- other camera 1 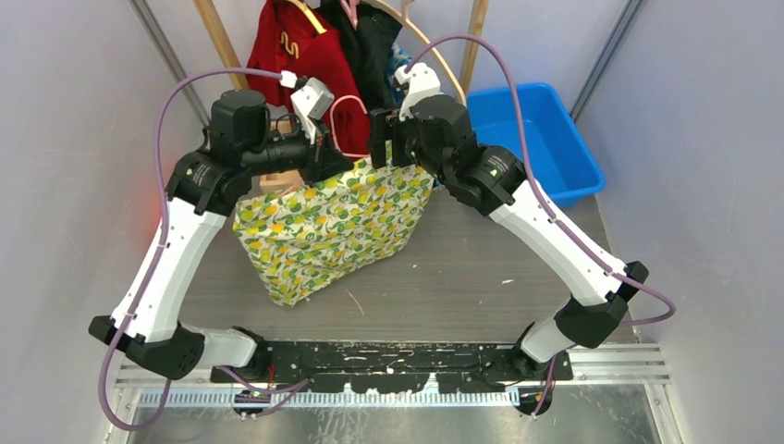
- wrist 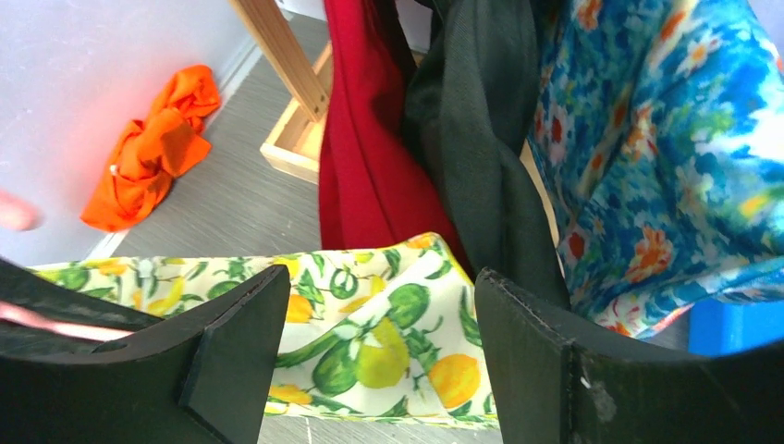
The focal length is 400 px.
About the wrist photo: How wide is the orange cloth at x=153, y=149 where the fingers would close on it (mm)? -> 116
